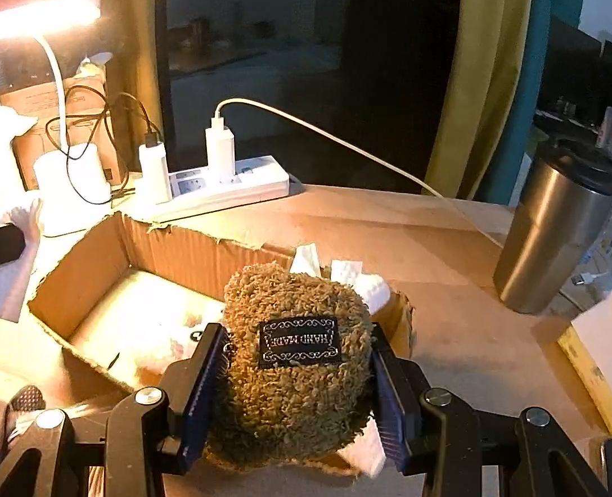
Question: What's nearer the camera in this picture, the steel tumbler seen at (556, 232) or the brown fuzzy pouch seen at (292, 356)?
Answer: The brown fuzzy pouch

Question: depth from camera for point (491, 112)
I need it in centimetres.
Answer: About 75.9 centimetres

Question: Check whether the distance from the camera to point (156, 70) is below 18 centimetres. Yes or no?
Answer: No

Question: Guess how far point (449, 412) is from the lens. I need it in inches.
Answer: About 2.8 inches

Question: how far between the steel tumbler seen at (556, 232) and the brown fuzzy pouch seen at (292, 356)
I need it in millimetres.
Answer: About 262 millimetres

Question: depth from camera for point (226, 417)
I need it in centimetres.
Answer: About 9.0 centimetres

